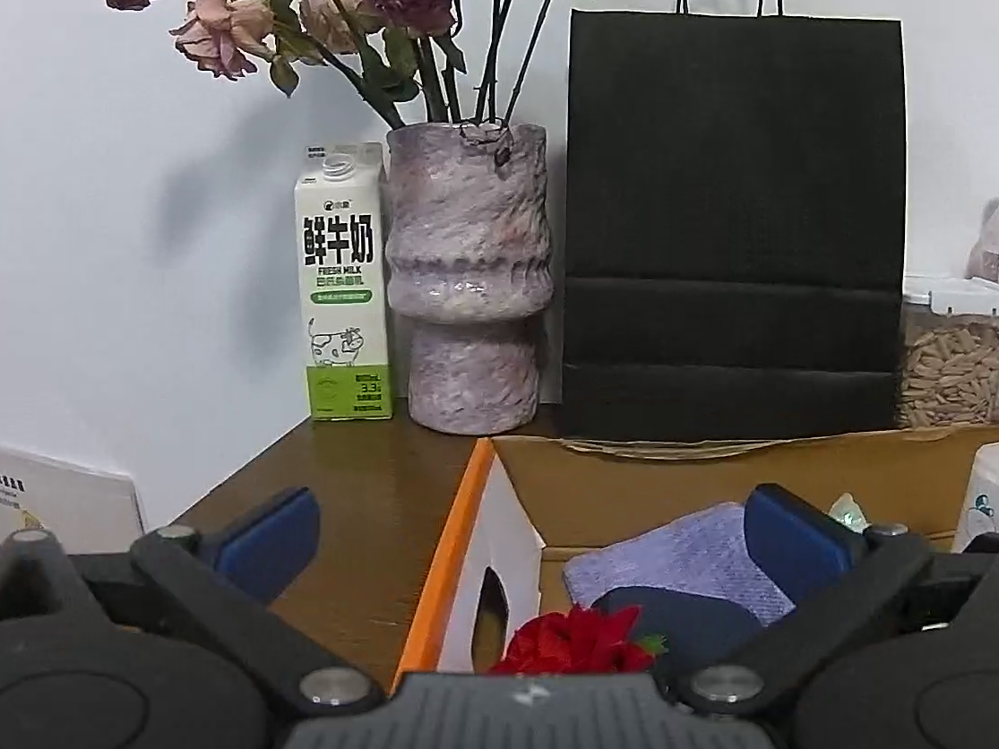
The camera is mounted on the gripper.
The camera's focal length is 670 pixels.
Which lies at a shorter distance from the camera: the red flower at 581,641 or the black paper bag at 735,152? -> red flower
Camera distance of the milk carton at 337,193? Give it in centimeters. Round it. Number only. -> 52
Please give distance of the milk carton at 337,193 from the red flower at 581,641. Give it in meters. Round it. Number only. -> 0.43
